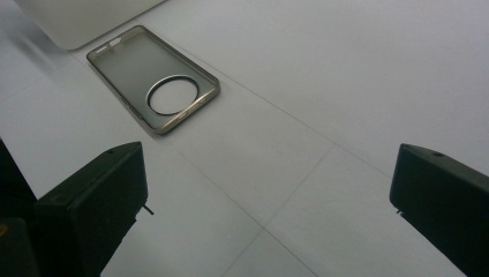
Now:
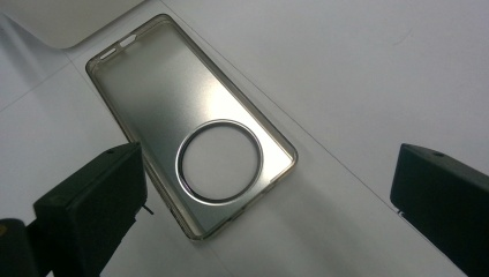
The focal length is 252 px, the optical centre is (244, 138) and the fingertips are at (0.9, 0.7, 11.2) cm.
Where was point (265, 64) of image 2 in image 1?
[203, 45]
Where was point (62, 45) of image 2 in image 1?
[69, 47]
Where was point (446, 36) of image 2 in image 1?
[311, 23]
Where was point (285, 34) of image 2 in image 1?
[216, 31]
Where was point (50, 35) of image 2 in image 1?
[62, 38]
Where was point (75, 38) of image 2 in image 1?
[79, 42]
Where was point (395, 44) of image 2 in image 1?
[282, 30]
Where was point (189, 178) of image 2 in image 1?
[154, 107]
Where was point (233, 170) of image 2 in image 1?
[182, 99]
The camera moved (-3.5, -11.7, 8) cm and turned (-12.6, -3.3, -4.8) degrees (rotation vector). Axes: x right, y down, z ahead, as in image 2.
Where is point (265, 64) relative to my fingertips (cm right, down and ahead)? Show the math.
In image 1: (203, 45)
Lens distortion: small
Without the rotation = (203, 45) rotated by (12.6, 3.3, 4.8) degrees = (225, -27)
Shift in y = -27 - 64 = -91 px
Pixels from centre = -27 - 138 = -165 px
Depth = (focal length * move down - pixels from centre * move ahead) / shift = (252 * (-11.7) - (-165) * 8) / (-91) = (-2948.4 - (-1320)) / (-91) = -1628.4 / (-91) = 17.9 cm
Right of the camera = (x - centre x) * depth / focal length = (265 - 244) * 17.9 / 252 = 1.5 cm
Down from the camera = (y - centre y) * depth / focal length = (64 - 138) * 17.9 / 252 = -5.3 cm
Offset = (right, down, depth) - fingertips = (1.5, -5.3, 17.9) - (0.9, 0.7, 11.2) = (0.6, -6.0, 6.7) cm
Between the fingers? no
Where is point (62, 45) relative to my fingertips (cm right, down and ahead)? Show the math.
In image 1: (69, 47)
Lens distortion: small
Without the rotation = (69, 47) rotated by (12.6, 3.3, 4.8) degrees = (82, -33)
Shift in y = -33 - 45 = -78 px
Pixels from centre = -33 - 138 = -171 px
Depth = (focal length * move down - pixels from centre * move ahead) / shift = (252 * (-11.7) - (-171) * 8) / (-78) = (-2948.4 - (-1368)) / (-78) = -1580.4 / (-78) = 20.3 cm
Right of the camera ~ -14.8 cm
Down from the camera ~ -7.6 cm
Offset = (right, down, depth) - fingertips = (-14.8, -7.6, 20.3) - (0.9, 0.7, 11.2) = (-15.7, -8.3, 9.1) cm
Between the fingers? no
